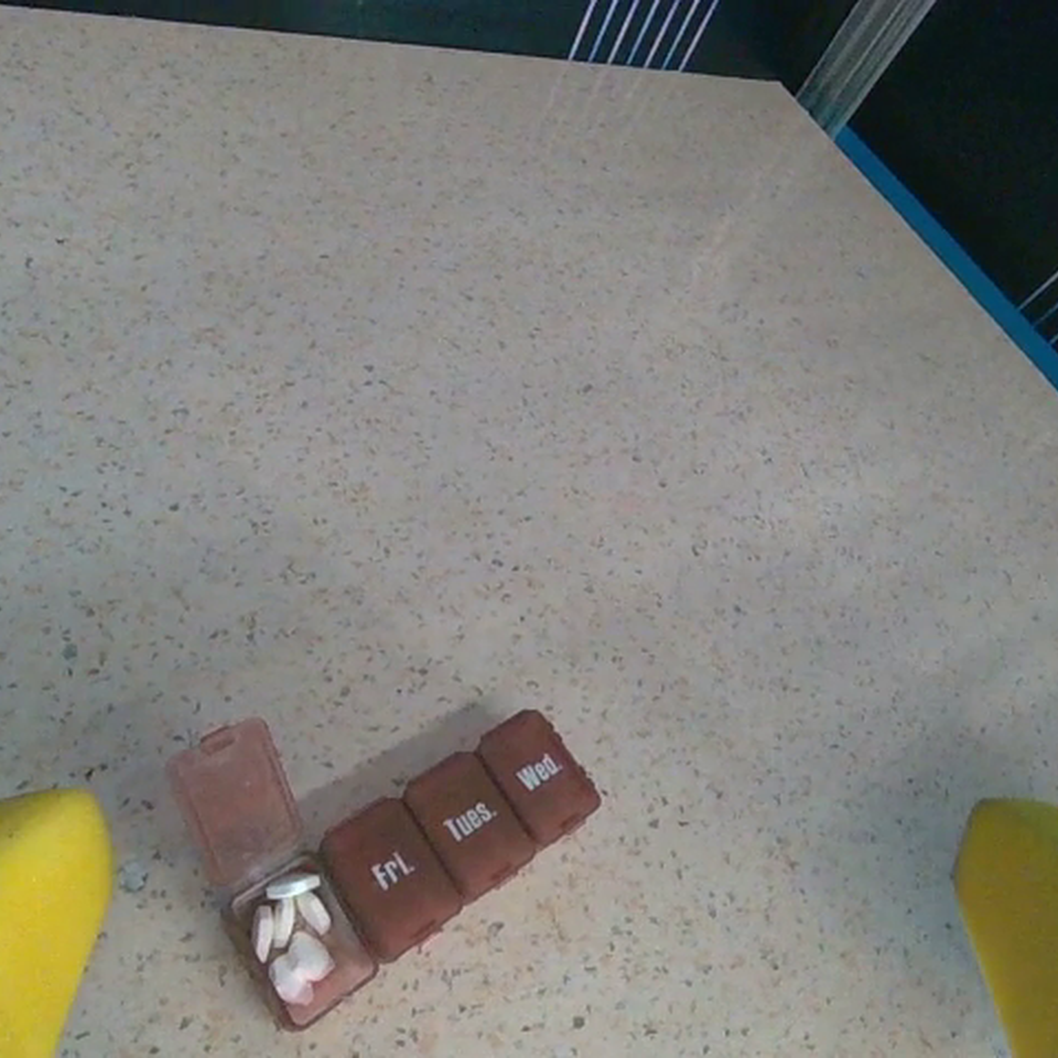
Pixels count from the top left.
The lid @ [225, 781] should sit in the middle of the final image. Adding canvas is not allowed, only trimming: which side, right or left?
right
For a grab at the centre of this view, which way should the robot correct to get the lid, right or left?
left
